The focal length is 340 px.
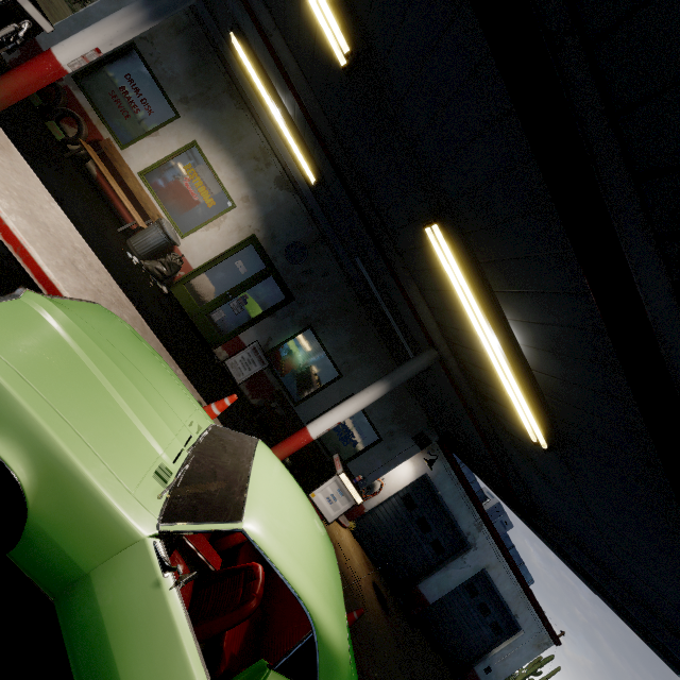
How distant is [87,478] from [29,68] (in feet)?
18.1

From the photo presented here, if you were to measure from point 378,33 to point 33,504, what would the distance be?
4.13 metres

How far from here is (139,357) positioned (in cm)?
329

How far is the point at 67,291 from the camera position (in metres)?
4.22

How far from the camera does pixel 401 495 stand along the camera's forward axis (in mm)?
11609

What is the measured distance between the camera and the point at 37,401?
6.52 feet

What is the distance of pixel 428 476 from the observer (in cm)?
1159

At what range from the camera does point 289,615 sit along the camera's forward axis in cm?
336

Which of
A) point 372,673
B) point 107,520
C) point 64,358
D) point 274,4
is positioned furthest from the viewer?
point 372,673

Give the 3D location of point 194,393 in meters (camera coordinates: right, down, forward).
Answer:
(-2.52, 0.93, 5.91)

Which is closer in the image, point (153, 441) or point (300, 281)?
point (153, 441)

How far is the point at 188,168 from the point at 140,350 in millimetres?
6630

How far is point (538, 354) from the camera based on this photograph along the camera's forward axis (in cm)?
340

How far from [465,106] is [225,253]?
7.32 m

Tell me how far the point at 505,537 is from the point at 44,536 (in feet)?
52.9

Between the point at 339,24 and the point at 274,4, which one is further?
the point at 274,4

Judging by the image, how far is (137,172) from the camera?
800 cm

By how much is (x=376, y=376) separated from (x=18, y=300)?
8.08m

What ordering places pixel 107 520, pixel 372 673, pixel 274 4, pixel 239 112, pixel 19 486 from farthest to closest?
pixel 239 112, pixel 372 673, pixel 274 4, pixel 107 520, pixel 19 486

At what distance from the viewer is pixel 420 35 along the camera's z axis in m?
2.44

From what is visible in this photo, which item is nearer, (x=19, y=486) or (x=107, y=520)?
(x=19, y=486)

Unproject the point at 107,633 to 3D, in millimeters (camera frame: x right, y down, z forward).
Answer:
(-1303, 1649, 1908)

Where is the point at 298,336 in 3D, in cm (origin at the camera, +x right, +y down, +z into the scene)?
(-114, -10, 923)
